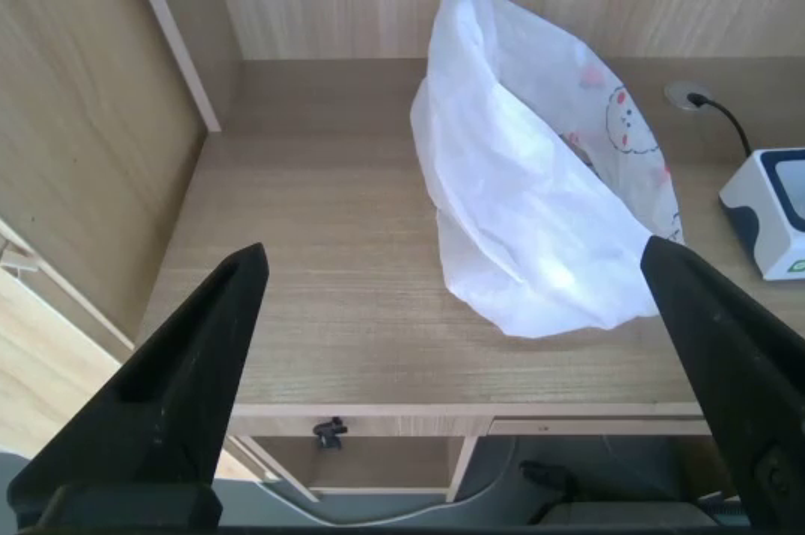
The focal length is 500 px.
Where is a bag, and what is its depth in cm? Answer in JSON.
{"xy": [542, 195], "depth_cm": 38.3}
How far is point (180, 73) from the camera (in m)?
0.519
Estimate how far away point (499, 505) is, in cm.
99.5
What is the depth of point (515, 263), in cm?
39.0
